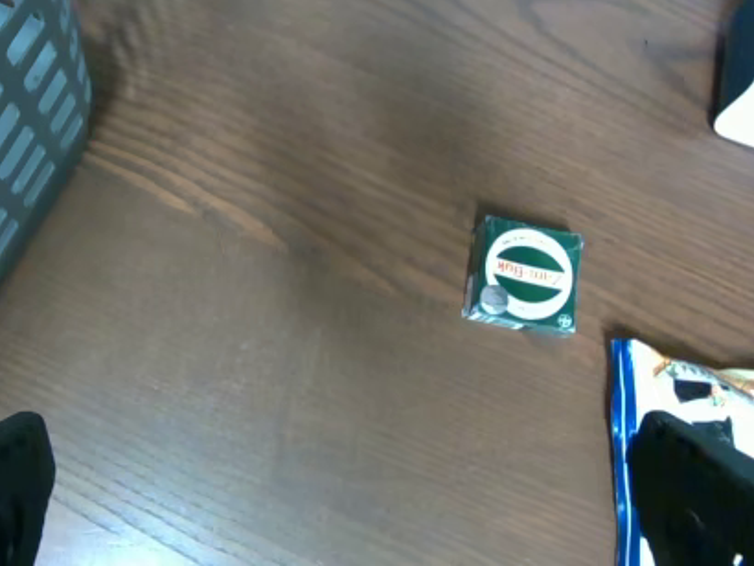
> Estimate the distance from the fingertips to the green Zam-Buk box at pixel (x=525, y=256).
0.296 meters
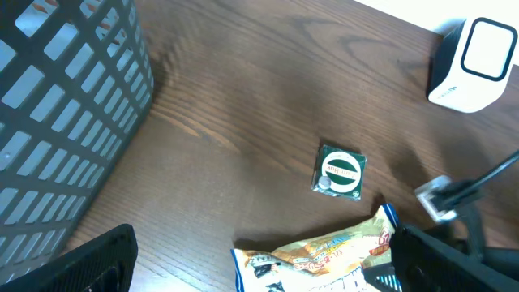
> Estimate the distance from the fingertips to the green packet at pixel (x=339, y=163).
0.286 meters
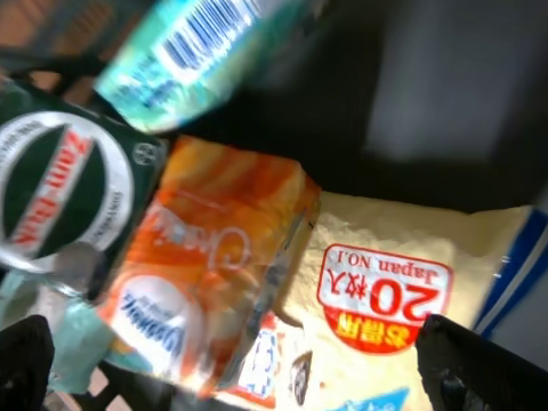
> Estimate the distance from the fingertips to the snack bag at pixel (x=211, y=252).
0.028 meters
